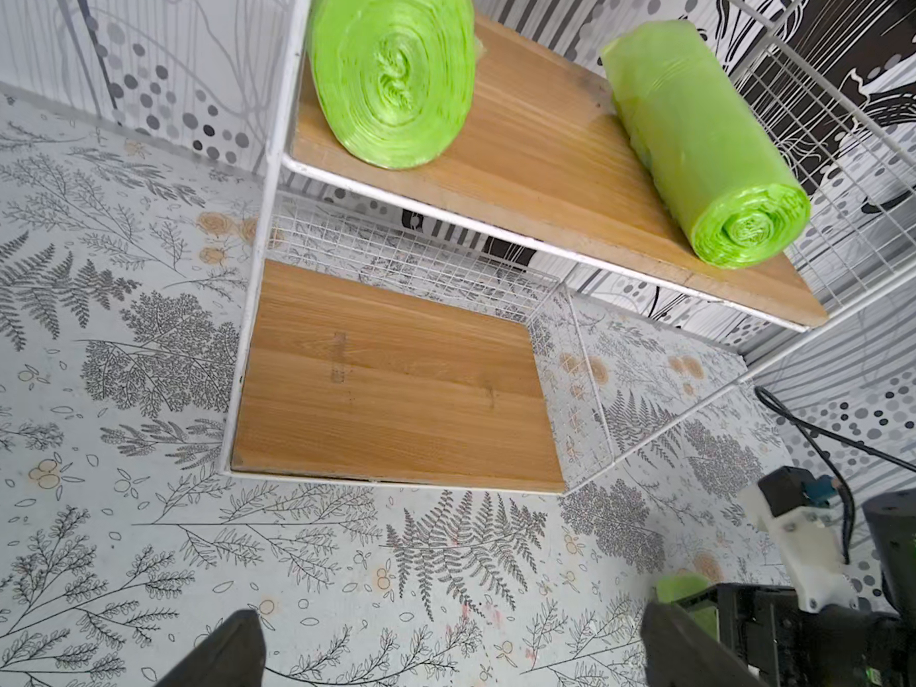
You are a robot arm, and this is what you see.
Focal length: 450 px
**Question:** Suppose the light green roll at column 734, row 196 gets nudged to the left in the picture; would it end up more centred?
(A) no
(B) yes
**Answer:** (B)

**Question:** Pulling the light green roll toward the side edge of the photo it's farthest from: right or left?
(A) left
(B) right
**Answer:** (A)

